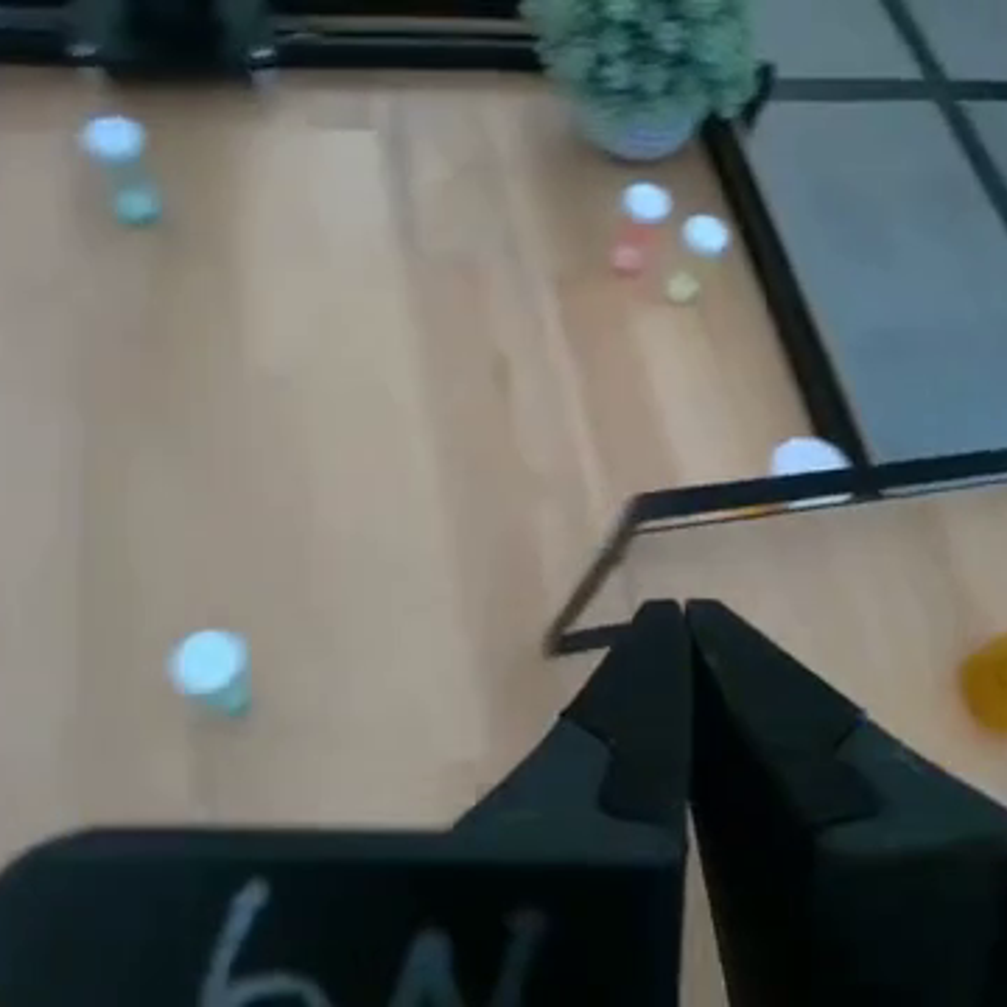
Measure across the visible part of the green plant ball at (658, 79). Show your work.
Physical size ≈ 13.3 cm
Endpoints: (555, 79), (759, 79)
Apparent size = 759 - 555 = 204 px
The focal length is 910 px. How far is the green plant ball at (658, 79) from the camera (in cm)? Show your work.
Depth = focal length * physical size / apparent size = 910 * 13.3 / 204 = 59.3 cm
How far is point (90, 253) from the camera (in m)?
0.529
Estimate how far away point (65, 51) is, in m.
0.577
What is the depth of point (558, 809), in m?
0.061
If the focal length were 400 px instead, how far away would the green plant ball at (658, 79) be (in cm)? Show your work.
Depth = focal length * physical size / apparent size = 400 * 13.3 / 204 = 26.1 cm
